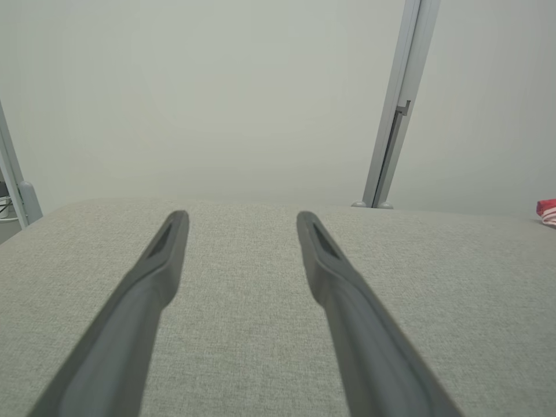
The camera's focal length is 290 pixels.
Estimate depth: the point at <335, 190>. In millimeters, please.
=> 798 millimeters.
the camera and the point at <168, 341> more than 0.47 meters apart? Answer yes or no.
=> No.
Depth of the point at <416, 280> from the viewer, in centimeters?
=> 31.5 centimeters.
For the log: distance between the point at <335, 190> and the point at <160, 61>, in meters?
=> 0.555 meters.
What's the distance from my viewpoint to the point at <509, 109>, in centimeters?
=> 69.0 centimeters.
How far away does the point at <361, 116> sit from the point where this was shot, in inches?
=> 27.6 inches.
